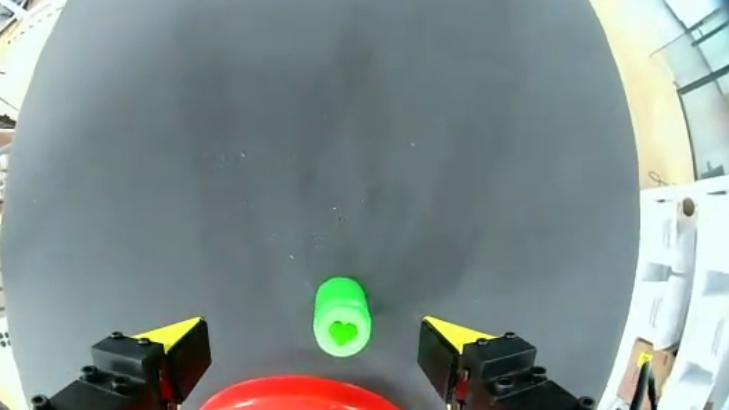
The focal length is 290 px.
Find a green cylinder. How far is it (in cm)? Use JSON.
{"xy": [343, 319], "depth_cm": 11.0}
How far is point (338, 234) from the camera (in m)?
0.163
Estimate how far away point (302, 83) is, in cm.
16.7
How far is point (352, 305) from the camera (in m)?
0.115
